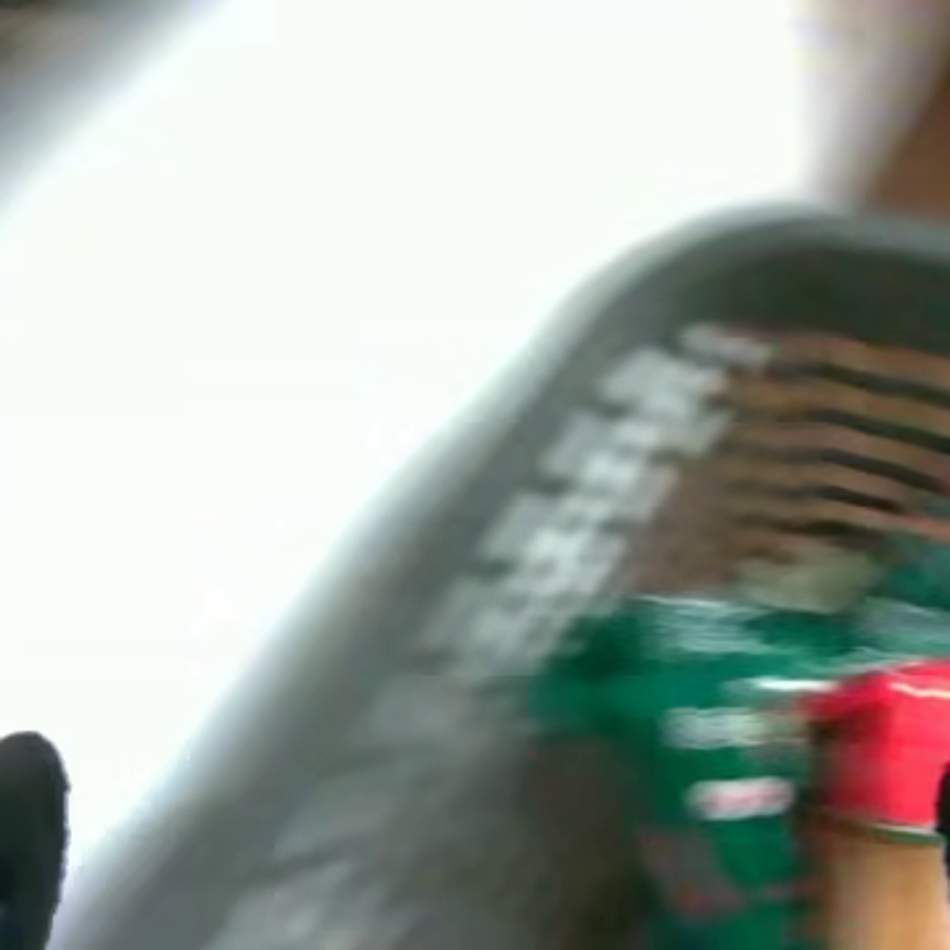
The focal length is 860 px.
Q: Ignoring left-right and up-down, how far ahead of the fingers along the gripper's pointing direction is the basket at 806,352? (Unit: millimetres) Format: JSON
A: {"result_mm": 216}
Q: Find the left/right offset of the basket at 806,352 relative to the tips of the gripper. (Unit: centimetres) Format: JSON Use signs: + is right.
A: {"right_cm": 9.7}
